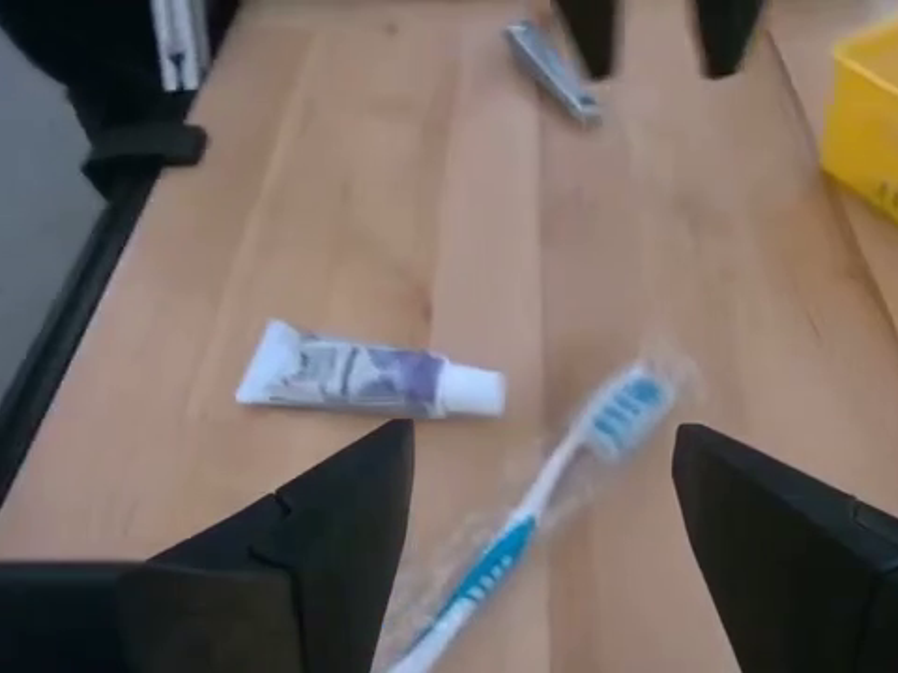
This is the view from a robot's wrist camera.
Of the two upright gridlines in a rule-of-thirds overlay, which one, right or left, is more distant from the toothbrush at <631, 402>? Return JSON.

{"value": "left"}

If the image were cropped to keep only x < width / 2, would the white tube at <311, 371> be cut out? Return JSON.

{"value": "no"}

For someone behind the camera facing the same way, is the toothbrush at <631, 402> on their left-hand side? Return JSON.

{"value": "no"}

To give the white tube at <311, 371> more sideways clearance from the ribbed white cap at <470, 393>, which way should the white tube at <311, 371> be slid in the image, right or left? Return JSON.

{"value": "left"}

